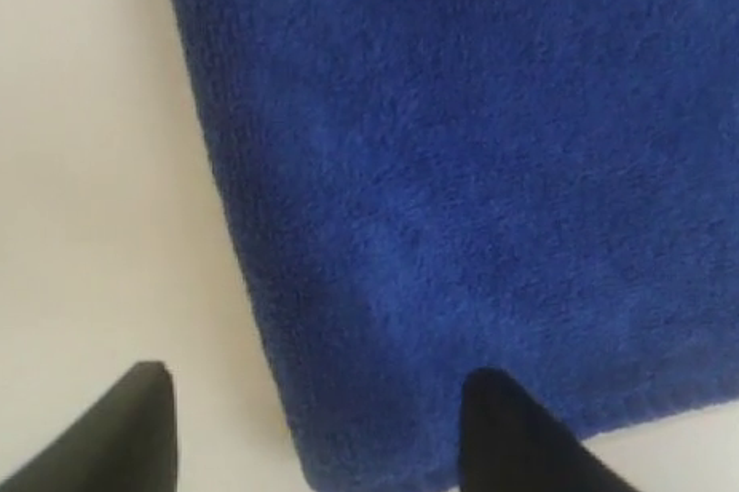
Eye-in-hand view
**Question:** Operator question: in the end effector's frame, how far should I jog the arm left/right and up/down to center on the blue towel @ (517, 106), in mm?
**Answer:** 39 mm to the right, then 39 mm up

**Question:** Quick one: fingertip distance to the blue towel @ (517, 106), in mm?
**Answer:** 73 mm

